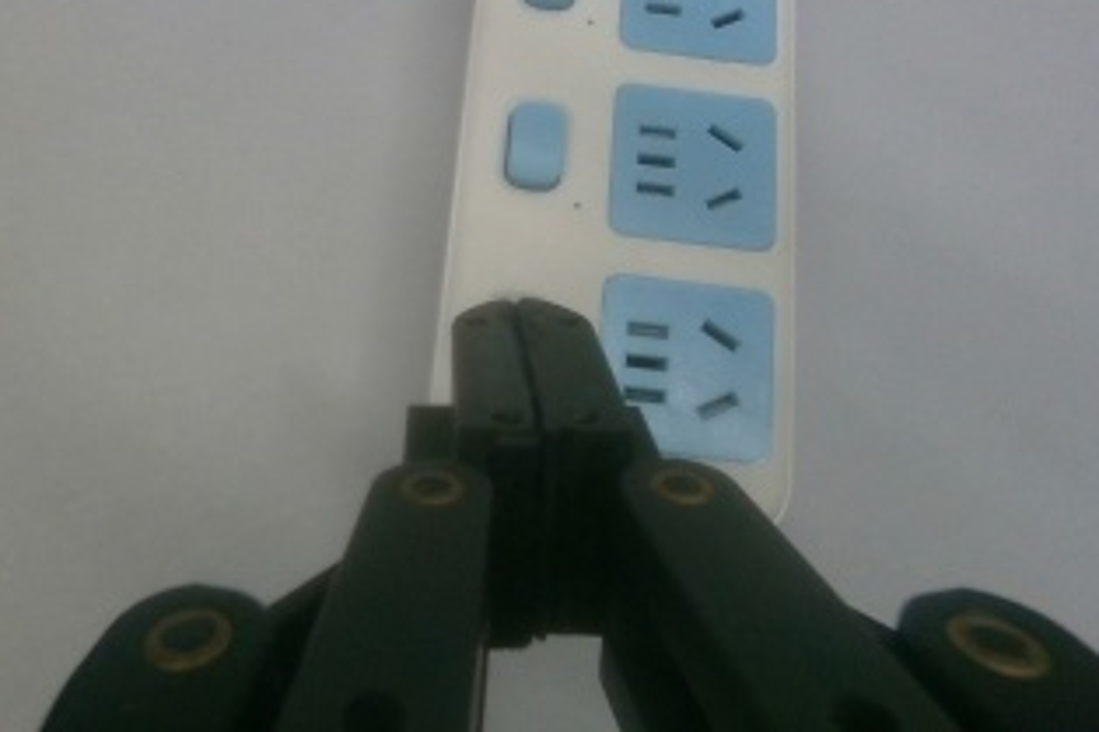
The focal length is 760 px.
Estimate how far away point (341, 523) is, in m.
0.167
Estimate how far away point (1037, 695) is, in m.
0.050
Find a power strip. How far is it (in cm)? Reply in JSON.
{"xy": [624, 141], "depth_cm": 15.7}
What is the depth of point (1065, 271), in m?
0.186
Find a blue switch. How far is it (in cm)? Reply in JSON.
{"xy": [537, 120], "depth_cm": 15.6}
